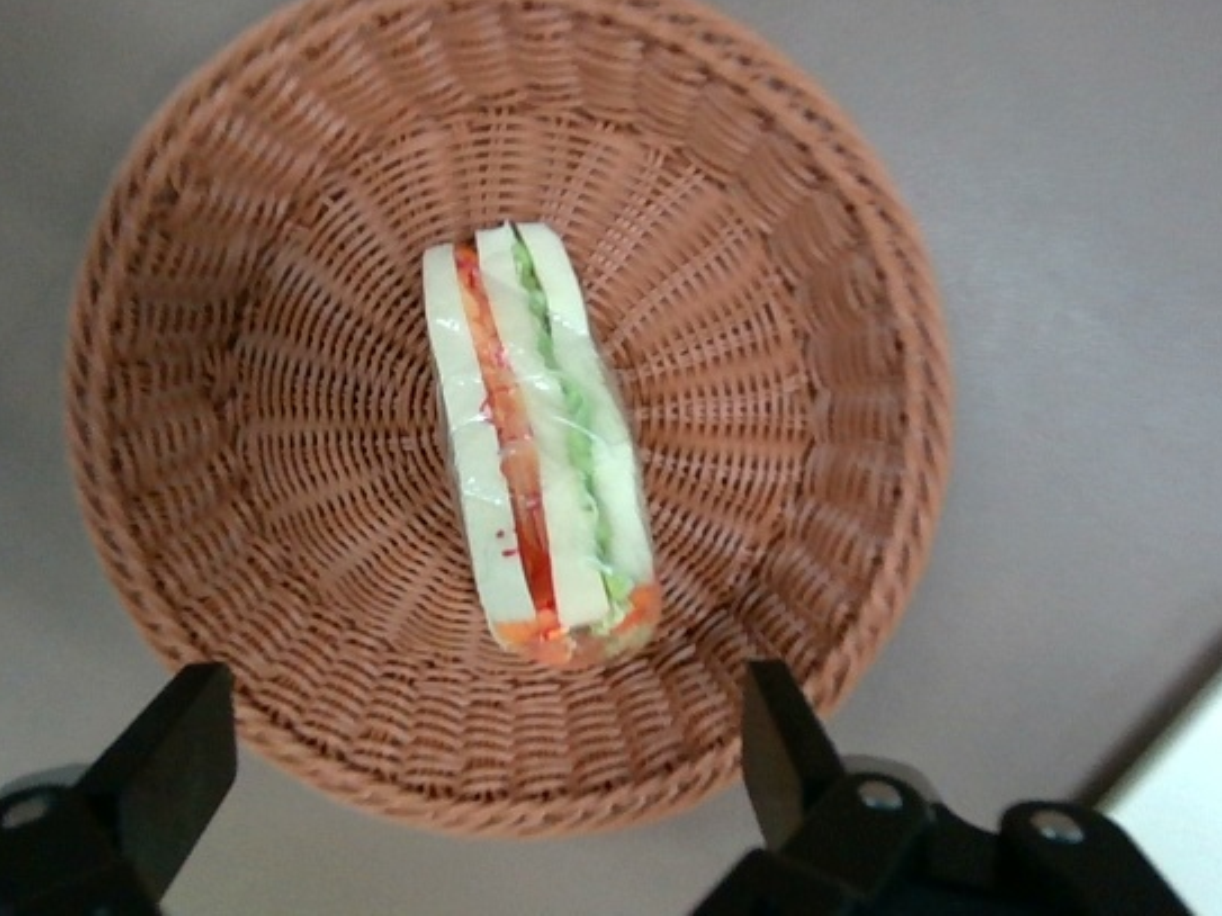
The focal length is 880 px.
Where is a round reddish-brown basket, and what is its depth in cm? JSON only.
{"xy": [273, 491], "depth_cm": 33.7}
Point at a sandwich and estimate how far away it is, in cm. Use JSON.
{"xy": [536, 444], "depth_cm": 23.9}
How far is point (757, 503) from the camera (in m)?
0.32
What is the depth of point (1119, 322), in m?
0.32
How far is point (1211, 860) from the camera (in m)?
0.34
